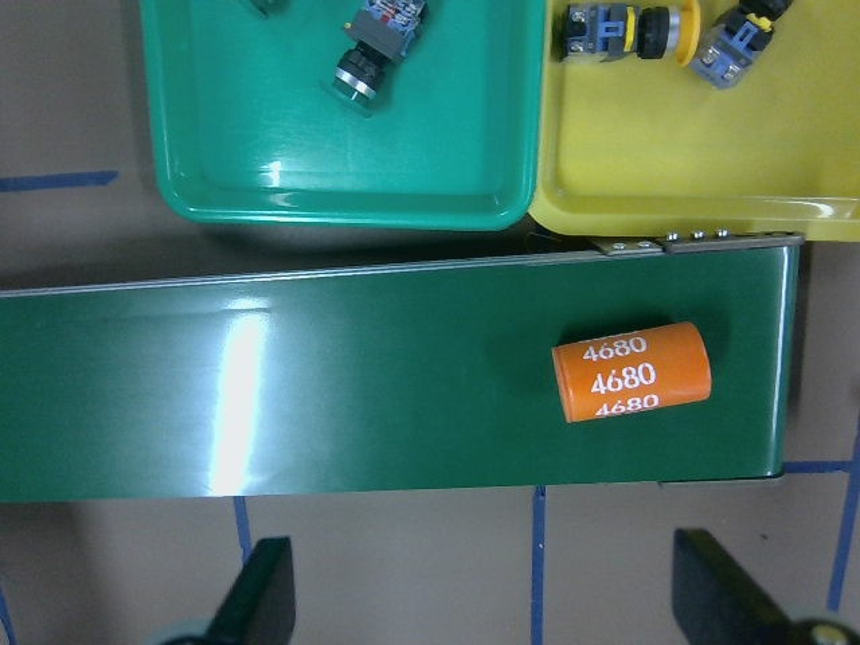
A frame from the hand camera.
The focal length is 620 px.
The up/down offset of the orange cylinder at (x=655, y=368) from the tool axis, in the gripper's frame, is 0.01 metres up.
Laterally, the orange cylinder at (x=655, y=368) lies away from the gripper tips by 0.11 metres right.
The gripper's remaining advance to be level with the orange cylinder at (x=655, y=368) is 0.20 metres.
